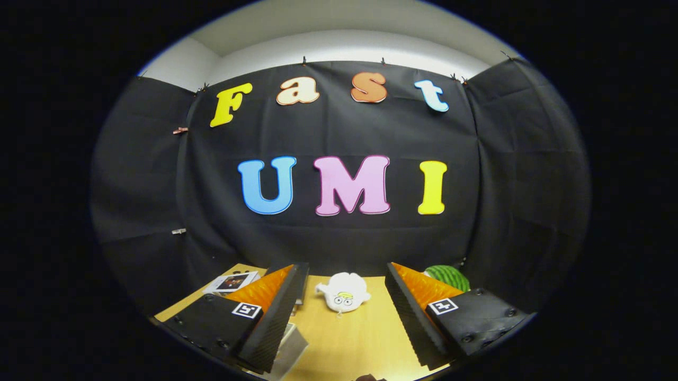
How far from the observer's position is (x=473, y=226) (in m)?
0.872

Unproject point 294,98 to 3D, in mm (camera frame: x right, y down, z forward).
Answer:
(-285, -662, 834)

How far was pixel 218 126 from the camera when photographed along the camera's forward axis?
0.845 meters

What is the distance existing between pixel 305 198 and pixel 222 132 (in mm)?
768

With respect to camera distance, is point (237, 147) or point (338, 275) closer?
point (338, 275)

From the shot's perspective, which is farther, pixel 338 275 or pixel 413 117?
pixel 413 117

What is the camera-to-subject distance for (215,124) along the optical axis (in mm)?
840

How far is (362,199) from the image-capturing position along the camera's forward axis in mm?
870

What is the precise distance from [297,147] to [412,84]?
85.6 centimetres

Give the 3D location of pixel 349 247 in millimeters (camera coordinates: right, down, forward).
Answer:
(31, 308, 886)

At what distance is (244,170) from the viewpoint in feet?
2.877

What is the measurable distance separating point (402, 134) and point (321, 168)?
0.479 metres

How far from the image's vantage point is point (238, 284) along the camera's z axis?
0.527 m

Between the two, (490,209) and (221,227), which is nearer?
(490,209)

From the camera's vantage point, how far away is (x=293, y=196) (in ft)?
2.883

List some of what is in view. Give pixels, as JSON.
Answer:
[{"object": "counter", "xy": [349, 344]}]

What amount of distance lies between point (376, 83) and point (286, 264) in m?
1.229

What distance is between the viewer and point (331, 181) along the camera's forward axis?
2.839 ft
